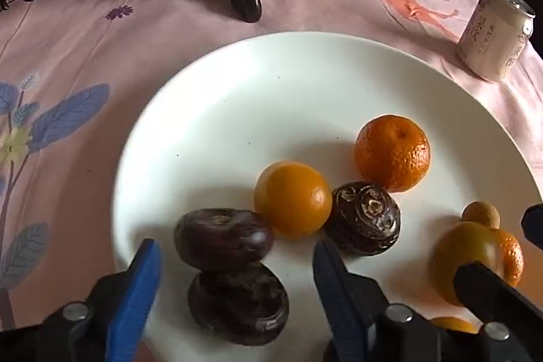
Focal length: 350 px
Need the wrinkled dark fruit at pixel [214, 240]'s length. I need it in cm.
About 4.1 cm.
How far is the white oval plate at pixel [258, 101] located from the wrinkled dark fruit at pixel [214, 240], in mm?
That's roughly 112 mm.
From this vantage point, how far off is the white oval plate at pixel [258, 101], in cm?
The white oval plate at pixel [258, 101] sits about 22.0 cm away.
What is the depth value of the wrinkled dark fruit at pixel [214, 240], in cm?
About 13.3 cm from the camera.
